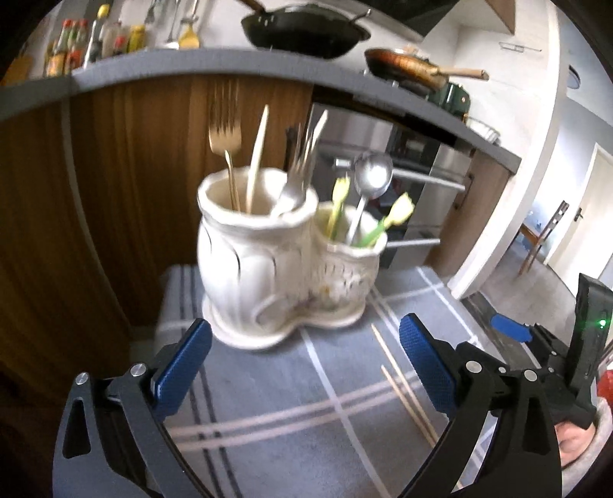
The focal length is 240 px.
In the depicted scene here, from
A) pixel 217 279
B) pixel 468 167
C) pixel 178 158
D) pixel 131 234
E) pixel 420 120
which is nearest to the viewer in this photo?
pixel 217 279

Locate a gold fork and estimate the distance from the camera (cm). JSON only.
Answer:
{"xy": [226, 142], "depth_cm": 16.7}

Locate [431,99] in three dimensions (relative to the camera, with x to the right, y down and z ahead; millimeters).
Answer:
(654, -805, 915)

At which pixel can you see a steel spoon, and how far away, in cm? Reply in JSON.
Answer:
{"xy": [372, 172], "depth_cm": 23.8}

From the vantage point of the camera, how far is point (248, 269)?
0.489 feet

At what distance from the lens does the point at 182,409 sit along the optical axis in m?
0.156

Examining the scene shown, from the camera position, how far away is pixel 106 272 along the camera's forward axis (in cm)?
42.7

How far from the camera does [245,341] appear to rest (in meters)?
0.208

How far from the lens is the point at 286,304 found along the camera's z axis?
185 millimetres

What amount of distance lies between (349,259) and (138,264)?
50.7cm

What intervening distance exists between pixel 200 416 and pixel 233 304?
11.5 centimetres

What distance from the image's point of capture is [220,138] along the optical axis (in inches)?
6.50

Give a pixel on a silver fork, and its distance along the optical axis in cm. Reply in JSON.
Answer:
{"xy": [303, 169], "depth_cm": 16.7}

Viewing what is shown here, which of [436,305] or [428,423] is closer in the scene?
[428,423]

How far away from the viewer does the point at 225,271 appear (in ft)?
0.497

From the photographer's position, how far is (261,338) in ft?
0.705

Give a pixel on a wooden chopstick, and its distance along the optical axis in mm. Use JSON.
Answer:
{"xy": [389, 355], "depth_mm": 249}

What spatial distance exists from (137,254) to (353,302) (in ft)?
1.595

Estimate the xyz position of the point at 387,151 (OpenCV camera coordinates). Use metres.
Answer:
(0.192, -0.242, 0.503)

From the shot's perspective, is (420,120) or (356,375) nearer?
(356,375)

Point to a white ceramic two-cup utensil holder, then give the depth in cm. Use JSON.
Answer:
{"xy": [284, 268], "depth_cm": 15.9}

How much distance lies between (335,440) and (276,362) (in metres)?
0.100
